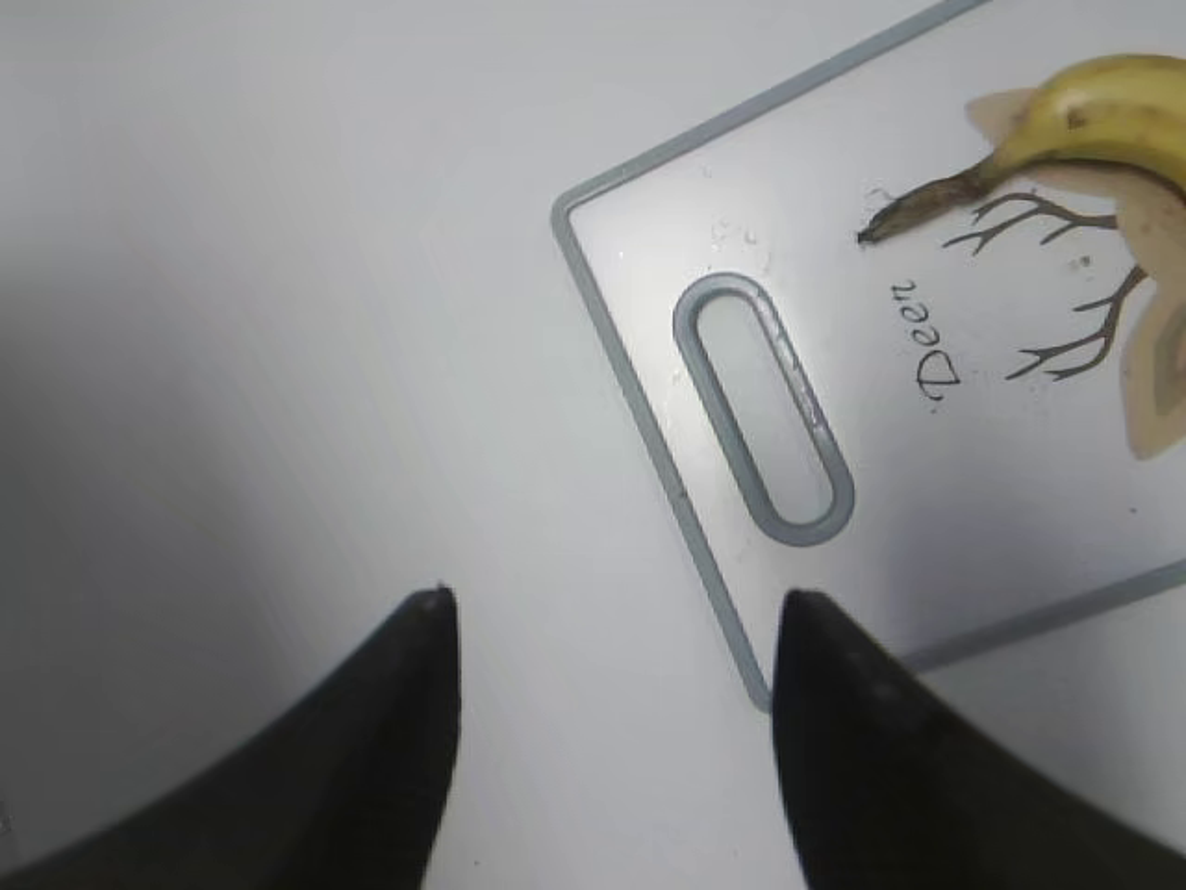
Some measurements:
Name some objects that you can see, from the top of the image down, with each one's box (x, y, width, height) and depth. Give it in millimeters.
1. white cutting board: [556, 0, 630, 677], 332 mm
2. yellow banana: [858, 56, 328, 187], 296 mm

